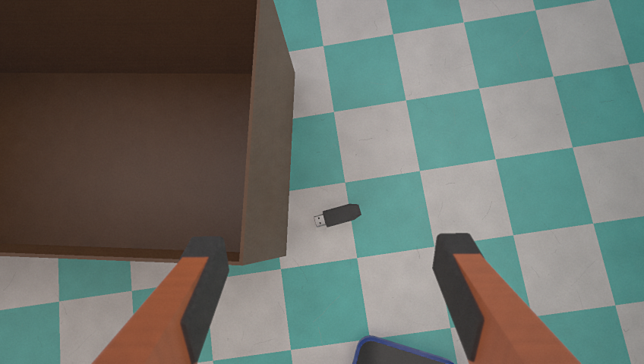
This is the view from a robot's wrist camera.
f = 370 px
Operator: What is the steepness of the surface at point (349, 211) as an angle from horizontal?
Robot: 2 degrees
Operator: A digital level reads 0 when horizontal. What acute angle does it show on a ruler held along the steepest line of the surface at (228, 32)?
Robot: 90 degrees
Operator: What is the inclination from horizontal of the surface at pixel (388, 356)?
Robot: 0 degrees
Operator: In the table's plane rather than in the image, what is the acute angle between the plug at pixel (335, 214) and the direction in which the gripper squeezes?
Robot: 14 degrees
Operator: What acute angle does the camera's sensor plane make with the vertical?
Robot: 80 degrees
